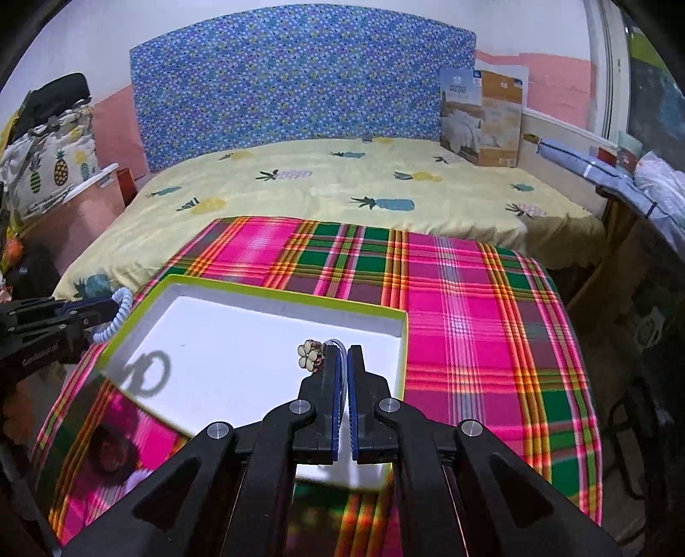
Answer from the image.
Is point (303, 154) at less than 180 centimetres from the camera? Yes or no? Yes
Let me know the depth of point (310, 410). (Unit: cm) Roughly 7.6 centimetres from the viewpoint.
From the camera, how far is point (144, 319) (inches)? Depth: 9.5 inches.
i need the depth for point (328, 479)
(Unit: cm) It's roughly 14.9 centimetres from the lens.
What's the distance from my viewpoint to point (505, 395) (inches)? Around 7.5 inches.
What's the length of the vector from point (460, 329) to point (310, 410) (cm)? Close to 22.0 centimetres.
